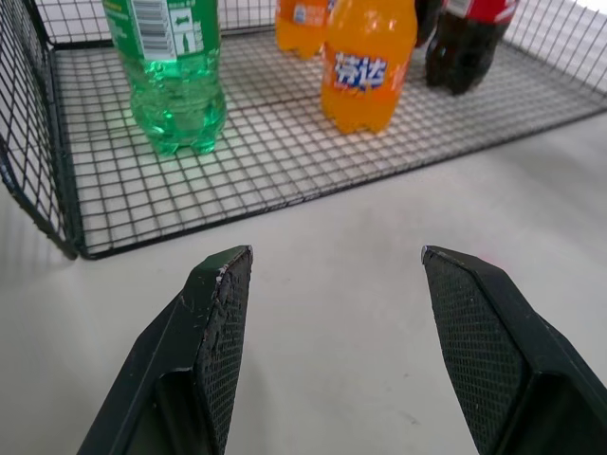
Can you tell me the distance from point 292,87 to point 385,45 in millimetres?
97

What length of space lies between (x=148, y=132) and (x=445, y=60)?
256 millimetres

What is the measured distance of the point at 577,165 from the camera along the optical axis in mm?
283

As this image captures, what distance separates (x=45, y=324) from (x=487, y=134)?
0.32 metres

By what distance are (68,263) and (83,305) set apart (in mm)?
27

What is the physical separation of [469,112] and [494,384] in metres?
0.30

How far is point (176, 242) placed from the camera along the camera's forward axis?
19.7cm

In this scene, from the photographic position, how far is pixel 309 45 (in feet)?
1.14

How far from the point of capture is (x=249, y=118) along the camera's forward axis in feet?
0.92

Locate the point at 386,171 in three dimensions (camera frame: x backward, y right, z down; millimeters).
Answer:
(-255, 56, -40)

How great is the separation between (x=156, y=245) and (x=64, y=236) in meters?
0.04

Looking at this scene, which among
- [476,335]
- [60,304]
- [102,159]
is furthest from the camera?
[102,159]

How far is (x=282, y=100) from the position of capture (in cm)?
30.1

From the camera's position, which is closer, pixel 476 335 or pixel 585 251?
pixel 476 335

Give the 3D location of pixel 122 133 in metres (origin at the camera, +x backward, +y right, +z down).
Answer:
(-0.251, -0.122, -0.065)

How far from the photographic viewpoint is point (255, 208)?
217mm

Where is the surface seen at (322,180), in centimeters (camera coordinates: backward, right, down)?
(-24.0, 1.2, -3.1)

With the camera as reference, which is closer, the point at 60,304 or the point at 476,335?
the point at 476,335

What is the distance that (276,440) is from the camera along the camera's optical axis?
0.14 m

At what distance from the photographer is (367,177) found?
0.25m

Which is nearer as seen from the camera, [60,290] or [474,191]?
[60,290]

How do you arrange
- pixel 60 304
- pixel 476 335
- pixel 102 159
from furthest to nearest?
pixel 102 159 → pixel 60 304 → pixel 476 335

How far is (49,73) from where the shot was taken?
28.7 centimetres
